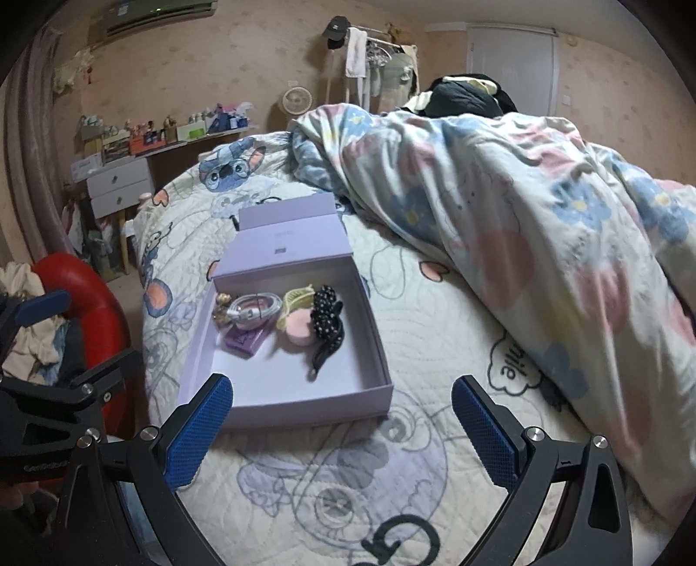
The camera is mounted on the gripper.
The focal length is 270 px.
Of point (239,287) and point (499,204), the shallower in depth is point (499,204).
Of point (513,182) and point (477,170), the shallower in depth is point (513,182).
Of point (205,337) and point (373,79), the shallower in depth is point (205,337).
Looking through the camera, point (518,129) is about 0.403m away.
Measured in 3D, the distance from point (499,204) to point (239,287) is 0.410m.
